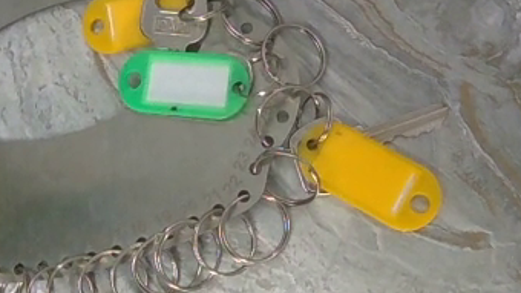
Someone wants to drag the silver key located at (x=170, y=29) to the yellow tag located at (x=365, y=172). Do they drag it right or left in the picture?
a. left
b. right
b. right
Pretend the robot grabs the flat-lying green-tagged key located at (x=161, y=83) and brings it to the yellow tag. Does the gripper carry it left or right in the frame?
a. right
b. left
a. right
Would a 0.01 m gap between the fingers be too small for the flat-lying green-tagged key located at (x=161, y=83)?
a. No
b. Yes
b. Yes
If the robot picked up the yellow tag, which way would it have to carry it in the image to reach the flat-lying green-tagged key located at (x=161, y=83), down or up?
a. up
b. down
a. up
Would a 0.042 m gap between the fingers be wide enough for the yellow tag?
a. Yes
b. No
a. Yes
